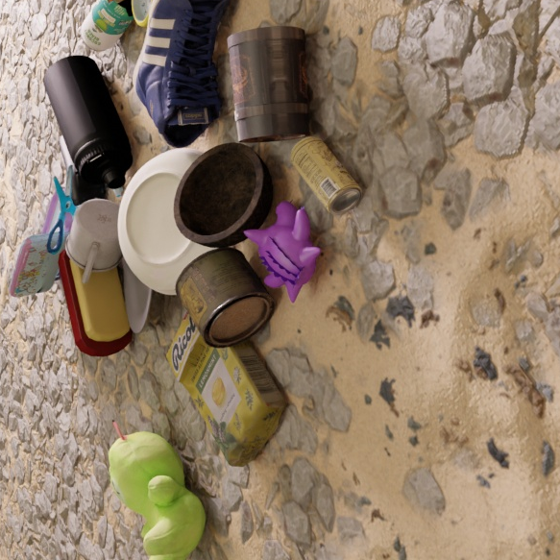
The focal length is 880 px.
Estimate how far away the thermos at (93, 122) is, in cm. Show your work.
Edges: (64, 58), (115, 189)
Physical size across the line of sight ≈ 20.2 cm
Apparent size = √((115 - 64)² + (189 - 58)²) = 141 px
Depth = focal length · physical size / apparent size = 880 · 20.2 / 141 = 126.1 cm
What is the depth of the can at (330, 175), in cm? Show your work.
Edges: (297, 141), (352, 209)
Physical size across the line of sight ≈ 8.6 cm
Apparent size = √((352 - 297)² + (209 - 141)²) = 87 px
Depth = focal length · physical size / apparent size = 880 · 8.6 / 87 = 87.0 cm
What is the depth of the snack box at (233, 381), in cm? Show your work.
Edges: (185, 314), (265, 446)
Physical size across the line of sight ≈ 18.1 cm
Apparent size = √((265 - 185)² + (446 - 314)²) = 154 px
Depth = focal length · physical size / apparent size = 880 · 18.1 / 154 = 103.4 cm
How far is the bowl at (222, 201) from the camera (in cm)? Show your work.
Edges: (223, 143), (223, 247)
Physical size across the line of sight ≈ 11.7 cm
Apparent size = 247 - 143 = 104 px
Depth = focal length · physical size / apparent size = 880 · 11.7 / 104 = 99.0 cm
